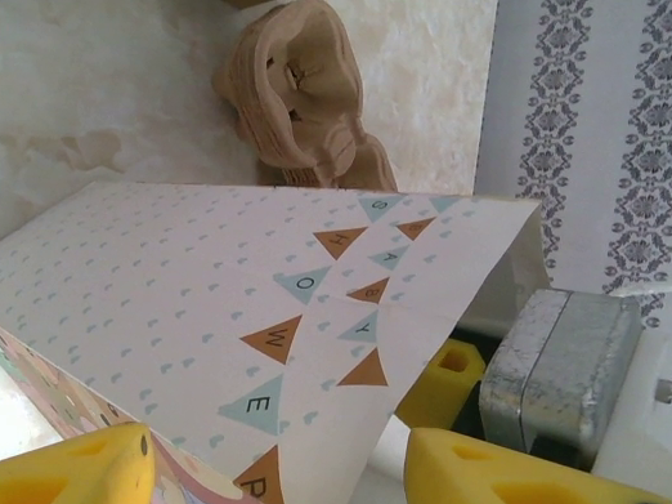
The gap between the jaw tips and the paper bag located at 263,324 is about 5 cm.
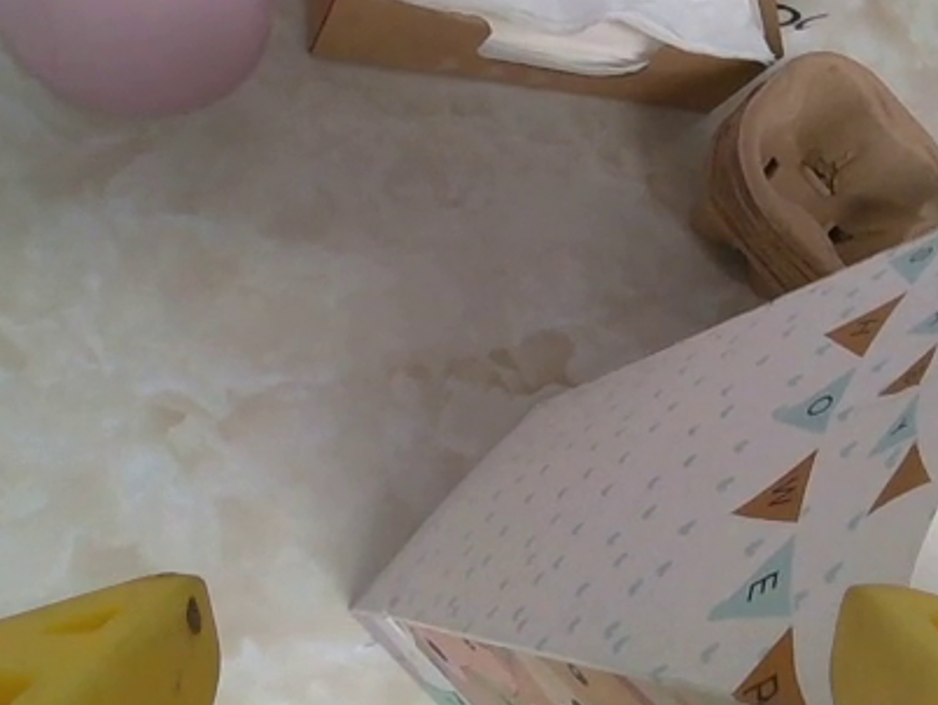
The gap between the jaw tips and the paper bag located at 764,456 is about 8 cm.
